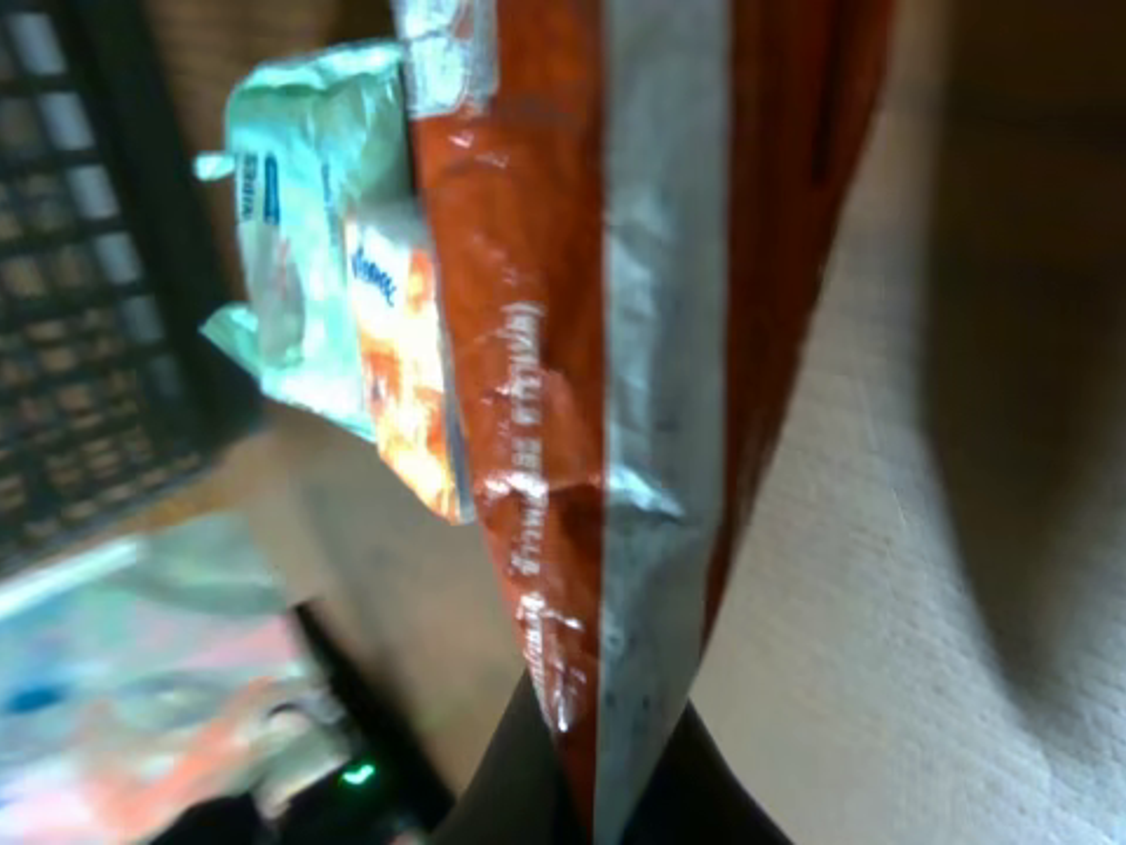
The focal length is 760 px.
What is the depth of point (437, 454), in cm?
18.9
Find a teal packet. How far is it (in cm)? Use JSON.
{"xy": [313, 160], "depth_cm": 19.4}
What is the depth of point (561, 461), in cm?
7.0
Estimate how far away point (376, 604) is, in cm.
46.3
